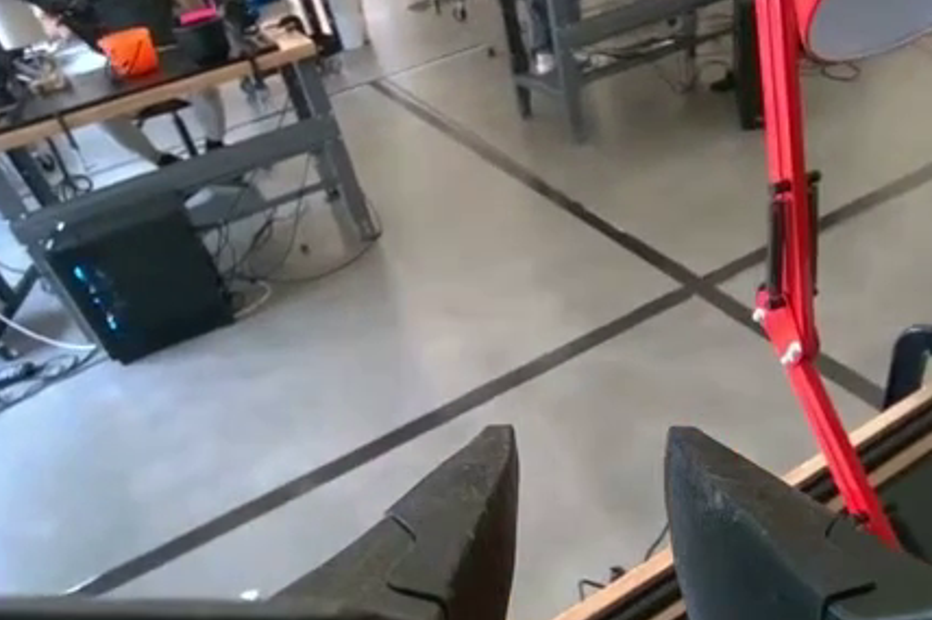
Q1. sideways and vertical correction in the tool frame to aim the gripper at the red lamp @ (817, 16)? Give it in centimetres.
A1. 10.3 cm to the right, 8.2 cm up

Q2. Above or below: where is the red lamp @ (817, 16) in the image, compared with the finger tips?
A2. above

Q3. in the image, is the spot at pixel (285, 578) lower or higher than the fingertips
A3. lower

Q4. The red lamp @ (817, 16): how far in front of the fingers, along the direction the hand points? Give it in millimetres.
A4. ~213 mm

